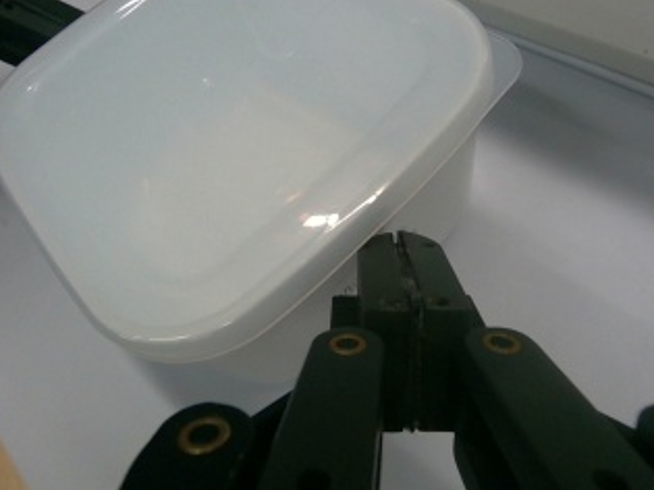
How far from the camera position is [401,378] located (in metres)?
0.078

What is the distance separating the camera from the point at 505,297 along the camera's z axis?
143 millimetres

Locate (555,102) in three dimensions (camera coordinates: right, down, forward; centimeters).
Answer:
(8.8, -5.5, 16.8)

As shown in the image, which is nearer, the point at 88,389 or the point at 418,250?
the point at 418,250

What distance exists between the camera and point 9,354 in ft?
0.594

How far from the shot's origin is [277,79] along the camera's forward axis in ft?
0.421

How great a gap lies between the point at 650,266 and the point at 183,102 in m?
0.151

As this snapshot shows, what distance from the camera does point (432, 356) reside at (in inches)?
2.99

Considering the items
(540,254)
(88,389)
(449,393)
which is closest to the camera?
(449,393)

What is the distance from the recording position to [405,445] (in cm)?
13.2

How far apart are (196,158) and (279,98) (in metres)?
0.028

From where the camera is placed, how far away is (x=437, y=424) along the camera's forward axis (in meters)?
0.077

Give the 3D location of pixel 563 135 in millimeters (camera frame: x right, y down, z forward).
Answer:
(88, -40, 161)

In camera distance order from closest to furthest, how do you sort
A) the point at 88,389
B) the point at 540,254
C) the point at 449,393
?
1. the point at 449,393
2. the point at 540,254
3. the point at 88,389

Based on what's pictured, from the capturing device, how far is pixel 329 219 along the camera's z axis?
9.3 cm

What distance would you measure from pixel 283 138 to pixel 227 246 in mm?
34

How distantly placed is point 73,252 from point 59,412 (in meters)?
0.088

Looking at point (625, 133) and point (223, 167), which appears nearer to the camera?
point (223, 167)

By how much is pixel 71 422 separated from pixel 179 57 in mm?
130

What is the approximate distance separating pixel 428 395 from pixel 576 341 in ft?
0.263

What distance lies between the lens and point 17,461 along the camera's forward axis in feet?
0.530

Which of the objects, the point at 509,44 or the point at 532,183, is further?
the point at 509,44

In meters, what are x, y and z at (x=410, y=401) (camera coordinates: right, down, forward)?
(0.015, 0.028, 0.079)
